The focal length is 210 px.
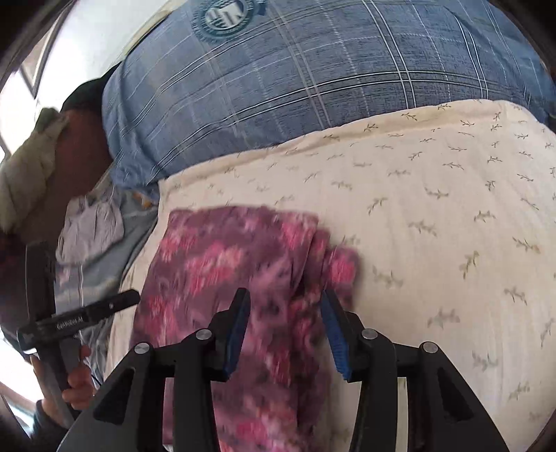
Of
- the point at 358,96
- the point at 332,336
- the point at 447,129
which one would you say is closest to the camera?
the point at 332,336

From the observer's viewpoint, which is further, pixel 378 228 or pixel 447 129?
pixel 447 129

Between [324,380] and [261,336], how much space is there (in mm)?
54

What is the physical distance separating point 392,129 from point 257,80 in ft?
0.793

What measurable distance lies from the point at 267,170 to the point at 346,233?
186 millimetres

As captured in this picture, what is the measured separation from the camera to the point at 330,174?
0.778ft

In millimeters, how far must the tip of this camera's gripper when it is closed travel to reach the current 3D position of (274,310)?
17

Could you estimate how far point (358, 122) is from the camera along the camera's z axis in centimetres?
29.2

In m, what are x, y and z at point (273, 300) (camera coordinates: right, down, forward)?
(-0.005, 0.044, 0.143)

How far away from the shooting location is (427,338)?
0.107 m

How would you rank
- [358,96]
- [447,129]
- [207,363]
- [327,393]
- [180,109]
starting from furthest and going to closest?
[180,109], [358,96], [447,129], [327,393], [207,363]

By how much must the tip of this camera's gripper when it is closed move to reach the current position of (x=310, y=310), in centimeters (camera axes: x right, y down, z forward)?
(2.1, 1.7, 1.8)

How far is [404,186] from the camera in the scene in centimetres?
18.1

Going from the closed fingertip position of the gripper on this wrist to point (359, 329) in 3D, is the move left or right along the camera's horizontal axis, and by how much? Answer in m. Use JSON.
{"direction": "right", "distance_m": 0.033}

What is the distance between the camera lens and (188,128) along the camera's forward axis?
38.3 centimetres

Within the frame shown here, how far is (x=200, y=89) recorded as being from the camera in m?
0.332

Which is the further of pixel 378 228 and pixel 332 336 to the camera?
pixel 378 228

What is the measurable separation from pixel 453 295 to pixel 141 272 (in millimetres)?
438

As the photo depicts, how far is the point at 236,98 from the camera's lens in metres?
0.330

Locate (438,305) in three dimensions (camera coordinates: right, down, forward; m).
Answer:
(0.112, 0.049, 0.114)

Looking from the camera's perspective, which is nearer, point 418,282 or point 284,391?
point 284,391

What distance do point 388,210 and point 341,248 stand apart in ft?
0.195

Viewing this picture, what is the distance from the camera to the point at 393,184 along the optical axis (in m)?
0.189

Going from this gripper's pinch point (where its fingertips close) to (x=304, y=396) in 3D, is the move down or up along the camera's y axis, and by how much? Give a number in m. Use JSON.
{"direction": "down", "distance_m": 0.068}

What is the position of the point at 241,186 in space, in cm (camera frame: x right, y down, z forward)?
(-6.2, -7.9, 33.0)

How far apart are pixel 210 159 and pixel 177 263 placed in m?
0.283

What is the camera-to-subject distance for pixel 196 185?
1.378 ft
